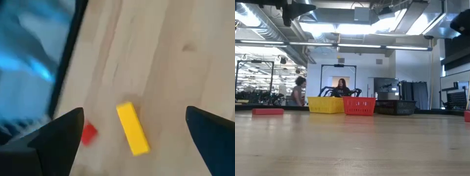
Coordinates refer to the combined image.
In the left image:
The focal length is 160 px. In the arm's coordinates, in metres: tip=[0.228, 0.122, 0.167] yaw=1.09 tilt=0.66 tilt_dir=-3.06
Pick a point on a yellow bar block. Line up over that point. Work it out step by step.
Yellow bar block: at (132, 128)
Where the gripper would land: (166, 115)
Gap right in the image ≈ -0.057 m
Gap up in the image ≈ -0.022 m
Image right, in the arm's axes = (cos(yaw), sin(yaw)) = (cos(1.09), sin(1.09)) = (0.462, 0.887)
Image up, in the arm's axes = (-sin(yaw), cos(yaw)) = (-0.887, 0.462)
Move = gap right × image right + gap up × image up = -0.057 × (0.462, 0.887) + (-0.022) × (-0.887, 0.462) = (-0.007, -0.061) m
New position = tip + move = (0.228, 0.122) + (-0.007, -0.061) = (0.221, 0.061) m
Length of the move = √((-0.007)² + (-0.061)²) = 0.061 m
Lined up before moving (within 0.02 m)? 0.061 ≥ 0.02, so no
